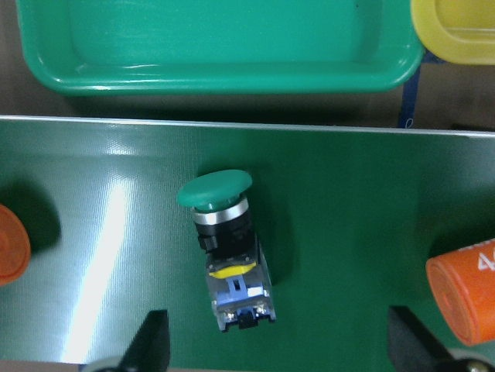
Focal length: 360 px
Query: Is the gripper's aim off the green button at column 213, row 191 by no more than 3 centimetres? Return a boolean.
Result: false
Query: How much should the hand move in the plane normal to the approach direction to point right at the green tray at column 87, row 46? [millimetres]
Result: 122 to the left; 142 up
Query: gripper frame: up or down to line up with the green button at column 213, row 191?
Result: up
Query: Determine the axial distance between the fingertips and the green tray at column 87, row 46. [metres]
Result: 0.099
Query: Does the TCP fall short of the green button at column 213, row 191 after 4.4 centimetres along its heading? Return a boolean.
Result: false
